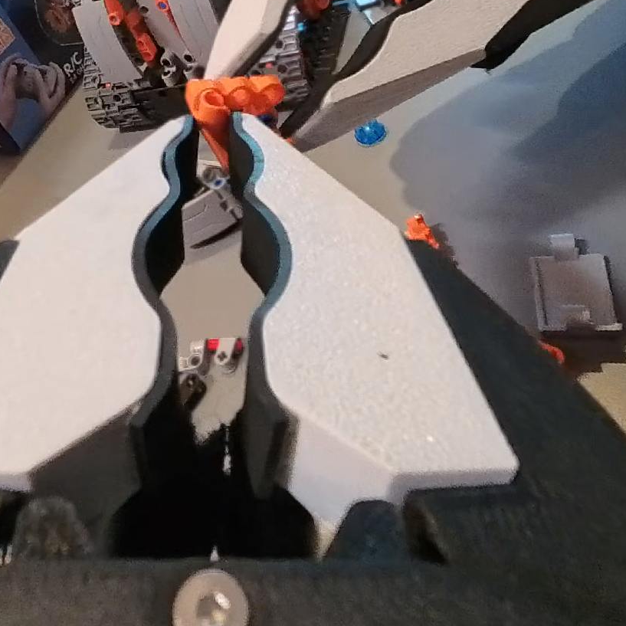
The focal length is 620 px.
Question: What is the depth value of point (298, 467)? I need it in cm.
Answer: 7.6cm from the camera.

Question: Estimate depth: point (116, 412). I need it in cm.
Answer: It's roughly 7.0cm from the lens.

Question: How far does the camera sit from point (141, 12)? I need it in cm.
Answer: That's 32.0cm.

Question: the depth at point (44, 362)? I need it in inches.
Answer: It's 2.9in away.

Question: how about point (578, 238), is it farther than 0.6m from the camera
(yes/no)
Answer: no

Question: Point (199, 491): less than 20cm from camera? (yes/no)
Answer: no

